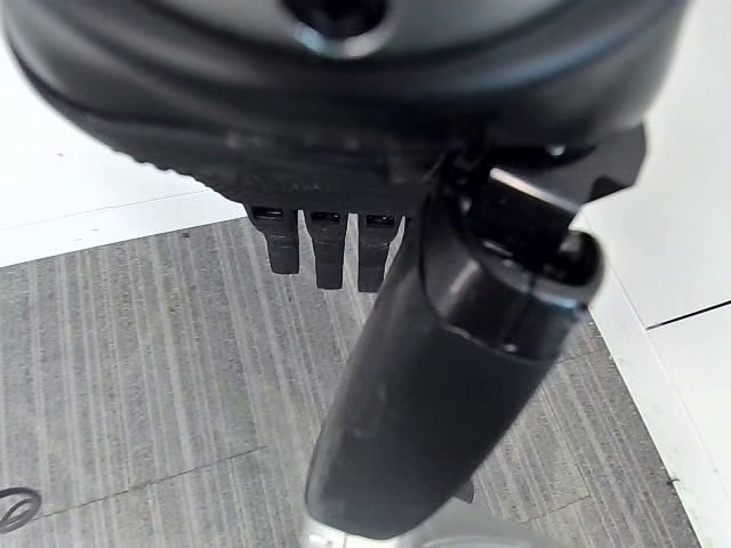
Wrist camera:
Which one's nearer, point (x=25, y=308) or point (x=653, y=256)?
Point (x=653, y=256)
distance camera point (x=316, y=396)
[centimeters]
59.8 cm
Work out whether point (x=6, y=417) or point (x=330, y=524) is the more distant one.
Point (x=6, y=417)
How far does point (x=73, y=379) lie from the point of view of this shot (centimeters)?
59.1 cm
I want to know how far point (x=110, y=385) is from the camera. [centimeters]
59.2 cm
